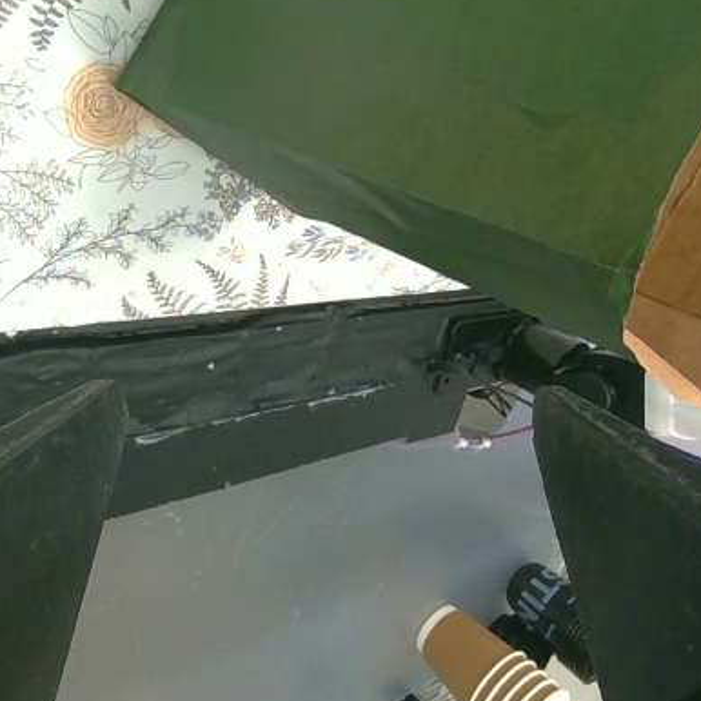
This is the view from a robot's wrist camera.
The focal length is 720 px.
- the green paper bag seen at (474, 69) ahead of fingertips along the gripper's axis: 8.8 centimetres
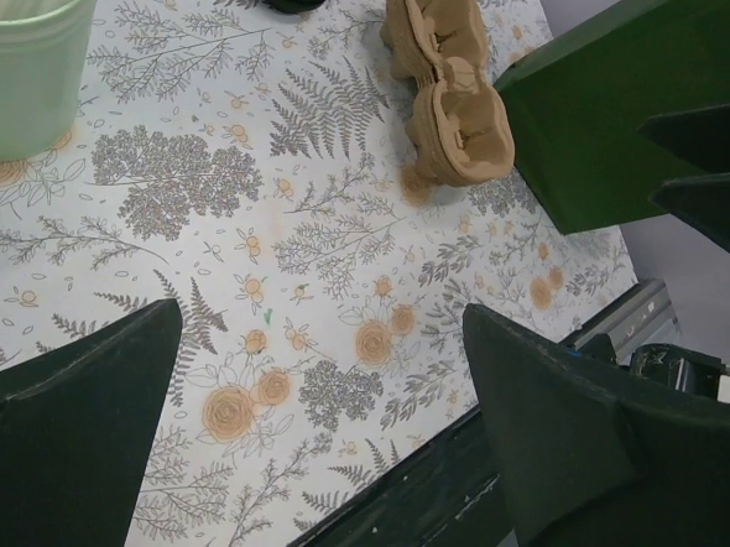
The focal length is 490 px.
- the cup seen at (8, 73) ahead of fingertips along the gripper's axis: 12.4 centimetres
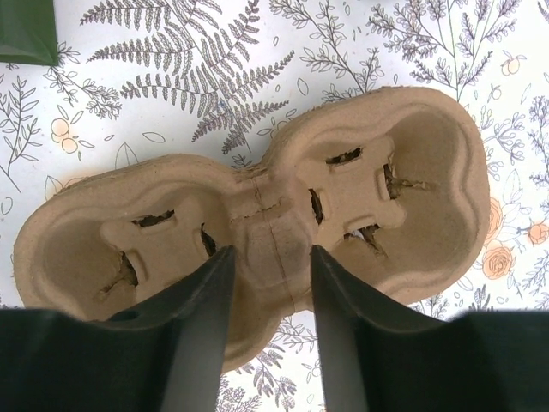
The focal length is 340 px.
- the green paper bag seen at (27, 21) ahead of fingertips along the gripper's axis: 7.7 centimetres
